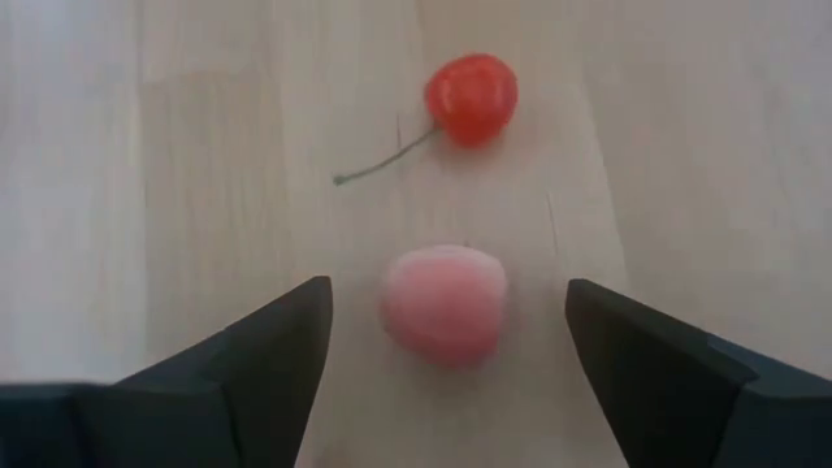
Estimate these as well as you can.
[request] The pink berry: how wide, in cm? Round it. Reply in plain English.
[reply] The true width of the pink berry is 3 centimeters.
[request] Taking depth into account, what's the distance between the pink berry @ (446, 285) and the thin stem @ (339, 180), in cm? Round it. Reply in plain English.
[reply] The actual distance between the pink berry @ (446, 285) and the thin stem @ (339, 180) is close to 5 centimeters.
[request] Which is closest to the camera between the pink berry and the thin stem? Reply in plain English.
[reply] Of the thin stem and the pink berry, the one nearer the lens is the pink berry.
